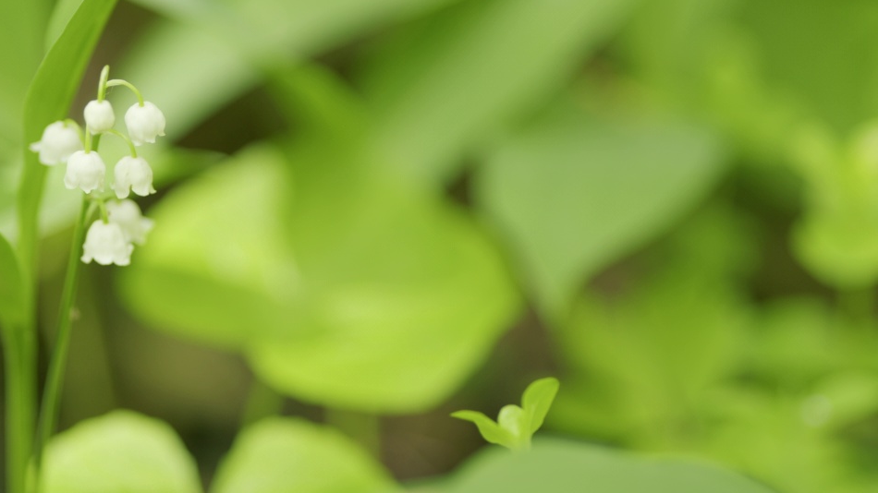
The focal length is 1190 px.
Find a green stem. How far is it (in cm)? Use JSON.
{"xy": [59, 342], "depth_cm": 16.2}
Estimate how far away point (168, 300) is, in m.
0.239
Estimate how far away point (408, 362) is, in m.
0.228
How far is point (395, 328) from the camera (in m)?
0.240
